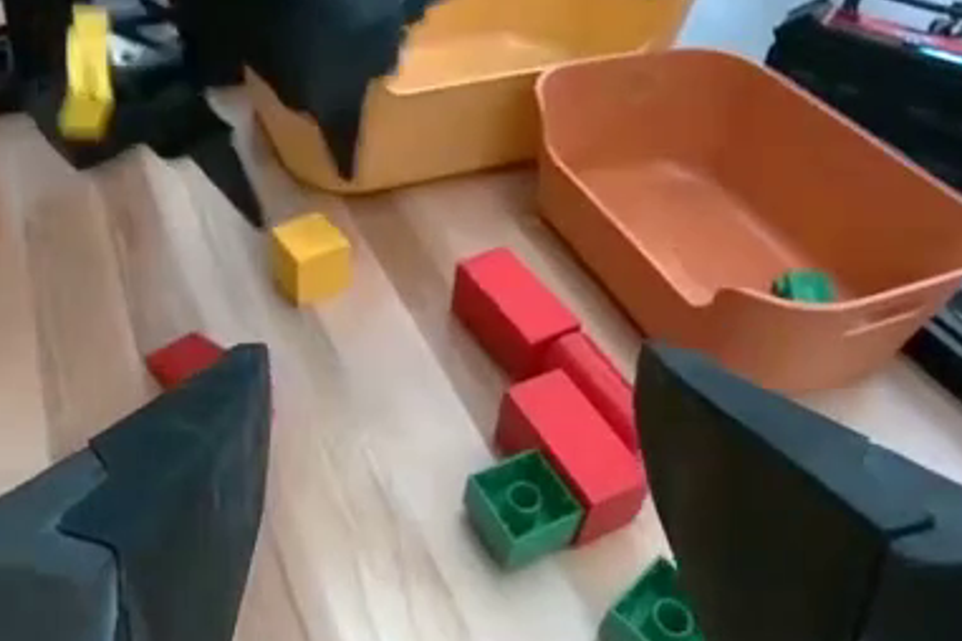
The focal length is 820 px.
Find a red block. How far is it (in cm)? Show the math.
Location: (551, 422)
Edge pixels: (517, 387), (626, 523)
Size in the image = sqrt((626 - 517)^2 + (523 - 387)^2) = 174 px
True size: about 6.6 cm
Distance = focal length * true size / size in the image = 820 * 6.6 / 174 = 31.1 cm
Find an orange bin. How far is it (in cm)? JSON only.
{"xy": [715, 185], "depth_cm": 49.8}
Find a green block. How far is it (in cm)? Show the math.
Location: (523, 511)
Edge pixels: (476, 532), (566, 487)
Size in the image = sqrt((566 - 476)^2 + (532 - 487)^2) = 101 px
True size: about 3.9 cm
Distance = focal length * true size / size in the image = 820 * 3.9 / 101 = 31.7 cm
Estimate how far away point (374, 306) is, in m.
0.415
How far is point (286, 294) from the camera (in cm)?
41.7
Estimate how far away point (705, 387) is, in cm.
8.7
